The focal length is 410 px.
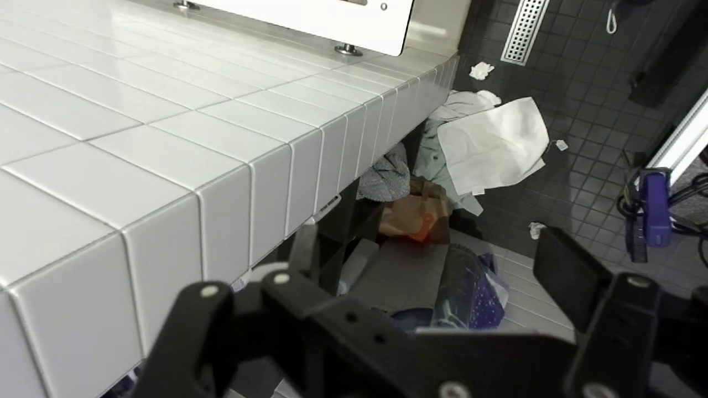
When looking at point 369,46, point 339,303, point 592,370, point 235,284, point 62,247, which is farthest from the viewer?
point 369,46

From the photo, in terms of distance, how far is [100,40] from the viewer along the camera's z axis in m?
0.74

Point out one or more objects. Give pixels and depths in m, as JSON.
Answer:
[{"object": "brown paper bag", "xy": [414, 213], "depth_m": 1.280}, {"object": "white-tiled partition", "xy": [182, 160], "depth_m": 0.407}]

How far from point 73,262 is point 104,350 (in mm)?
90

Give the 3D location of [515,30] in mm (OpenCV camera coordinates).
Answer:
(474, -497, 1196)

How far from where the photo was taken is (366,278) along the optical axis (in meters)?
1.23

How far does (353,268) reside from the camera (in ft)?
3.72

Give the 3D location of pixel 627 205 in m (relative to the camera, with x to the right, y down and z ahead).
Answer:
(0.381, 0.009, 0.567)

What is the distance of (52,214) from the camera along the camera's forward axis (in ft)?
1.00

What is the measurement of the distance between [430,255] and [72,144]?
115.5cm

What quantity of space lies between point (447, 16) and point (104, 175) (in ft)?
3.82

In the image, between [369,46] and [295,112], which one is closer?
[295,112]

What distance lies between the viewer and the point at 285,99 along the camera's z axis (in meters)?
0.62

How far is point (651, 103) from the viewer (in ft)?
3.69

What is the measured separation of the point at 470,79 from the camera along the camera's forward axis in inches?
51.21

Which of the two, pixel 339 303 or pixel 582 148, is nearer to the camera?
pixel 339 303

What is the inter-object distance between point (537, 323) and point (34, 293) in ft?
4.02

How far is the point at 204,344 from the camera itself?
0.290 feet
